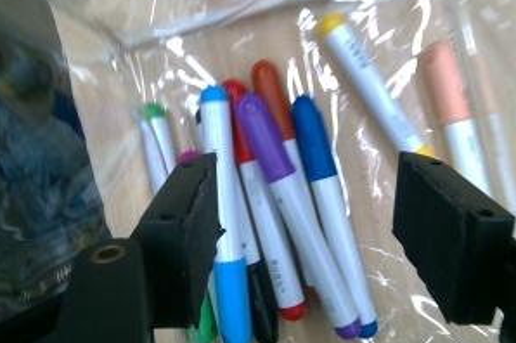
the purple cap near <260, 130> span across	0.7 in
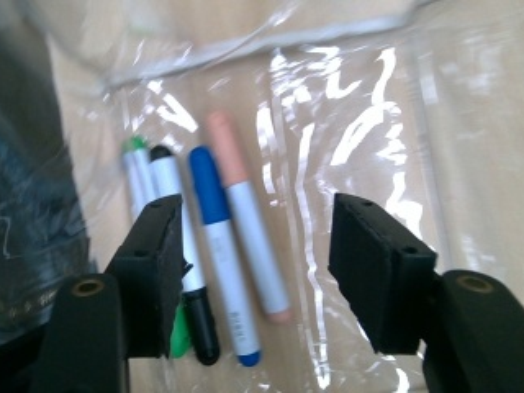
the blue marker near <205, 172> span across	0.6 in
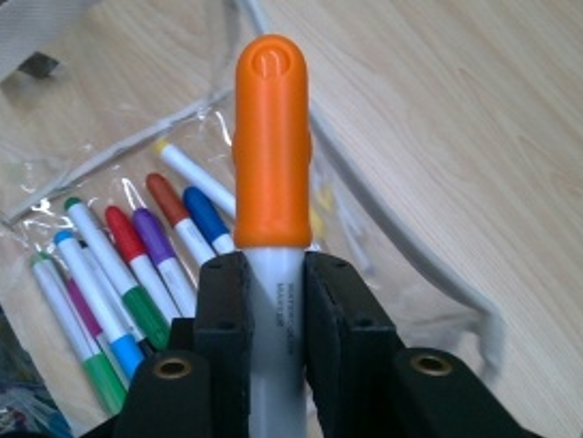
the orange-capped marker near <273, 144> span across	0.7 in
